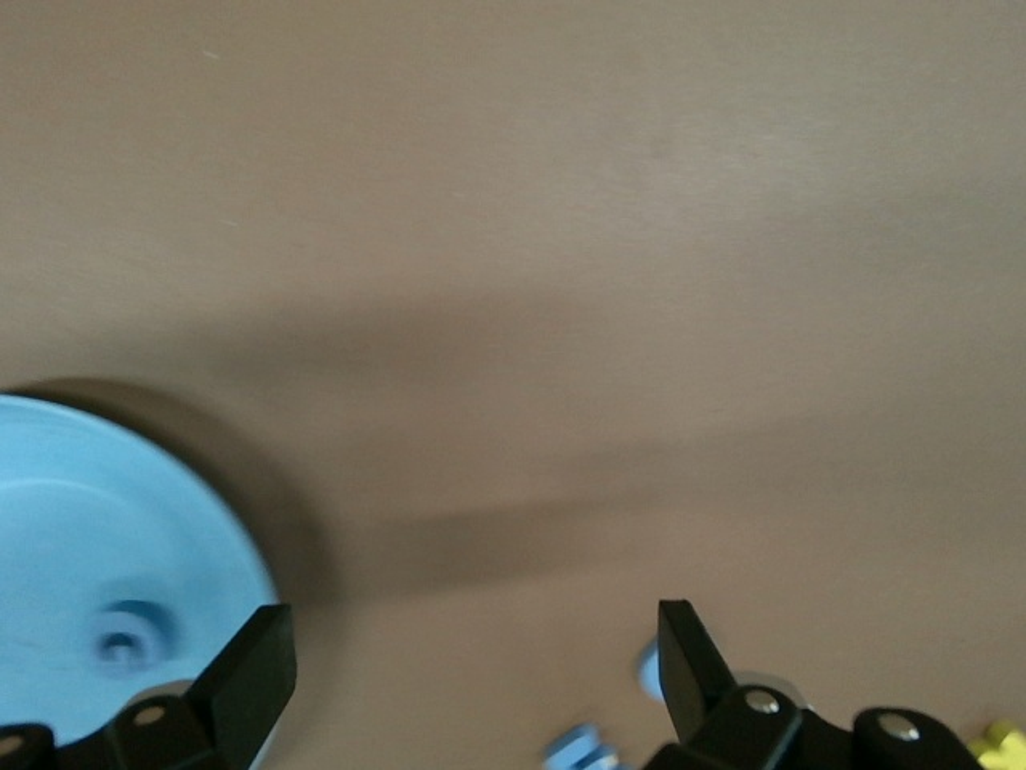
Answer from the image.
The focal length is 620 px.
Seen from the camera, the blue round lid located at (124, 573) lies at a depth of 248 millimetres.
